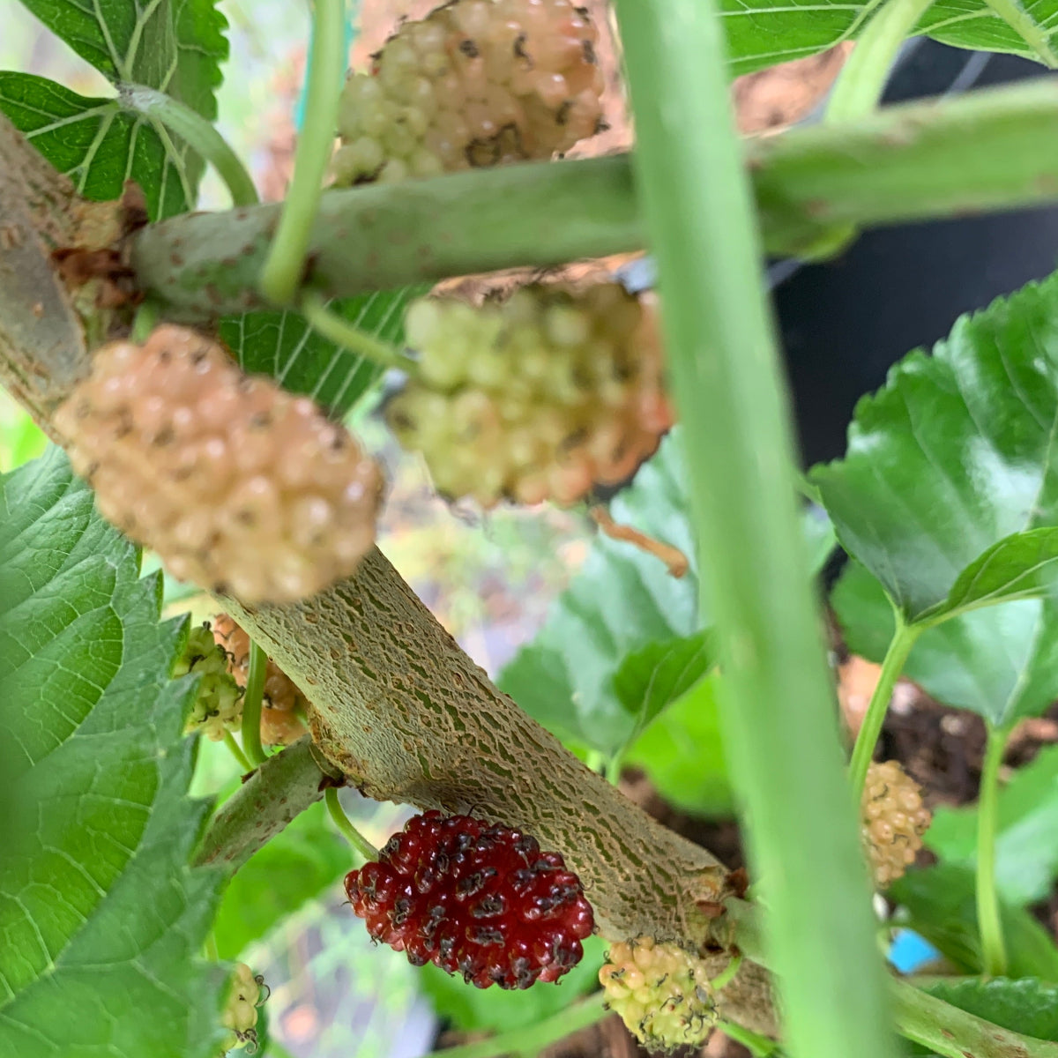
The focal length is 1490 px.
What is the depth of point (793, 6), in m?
0.147
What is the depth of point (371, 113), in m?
0.111
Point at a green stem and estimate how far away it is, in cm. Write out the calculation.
Pixel: (989, 856)
Edges: (989, 725), (989, 974)
Apparent size = 974 − 725 = 249 px
Real size ≈ 3.2 cm
Distance from the camera = focal length × real size ÷ apparent size = 1490 × 3.2 ÷ 249 = 19.1 cm
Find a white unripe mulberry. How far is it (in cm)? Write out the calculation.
Pixel: (219, 467)
Edges: (83, 382), (359, 556)
Apparent size = √((359 − 83)² + (556 − 382)²) = 326 px
Real size ≈ 2.2 cm
Distance from the camera = focal length × real size ÷ apparent size = 1490 × 2.2 ÷ 326 = 10.1 cm
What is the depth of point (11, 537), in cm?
14.3
